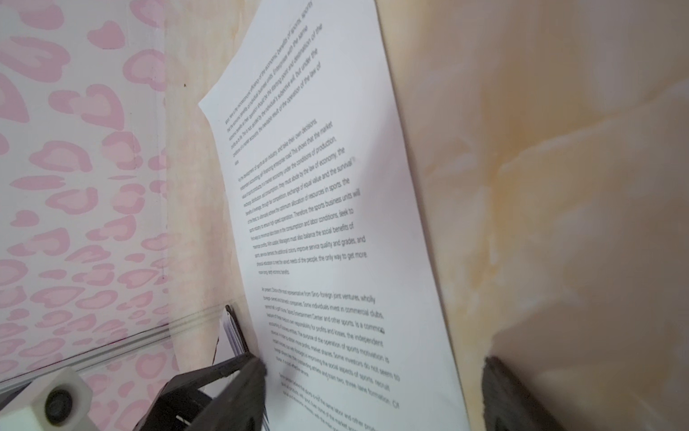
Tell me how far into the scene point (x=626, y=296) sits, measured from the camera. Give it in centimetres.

Estimated at 6.2 centimetres.

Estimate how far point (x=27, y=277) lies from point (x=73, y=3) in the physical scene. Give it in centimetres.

My estimate is 49.6 centimetres.

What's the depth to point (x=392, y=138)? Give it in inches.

Close to 4.4 inches.

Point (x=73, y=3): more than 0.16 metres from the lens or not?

Yes.

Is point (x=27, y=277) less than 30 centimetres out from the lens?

No.

